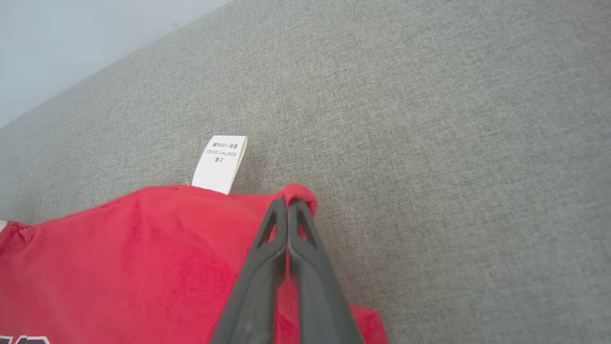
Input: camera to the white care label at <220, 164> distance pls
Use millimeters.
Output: Around 142 mm.
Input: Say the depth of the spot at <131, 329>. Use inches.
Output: Around 5.7 in.
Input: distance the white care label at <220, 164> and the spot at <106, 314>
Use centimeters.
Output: Somewhere around 11.3 cm.
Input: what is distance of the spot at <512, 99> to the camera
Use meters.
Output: It's roughly 0.140 m from the lens.
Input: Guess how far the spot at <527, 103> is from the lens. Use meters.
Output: 0.137 m from the camera.
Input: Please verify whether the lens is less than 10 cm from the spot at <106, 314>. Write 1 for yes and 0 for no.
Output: 0
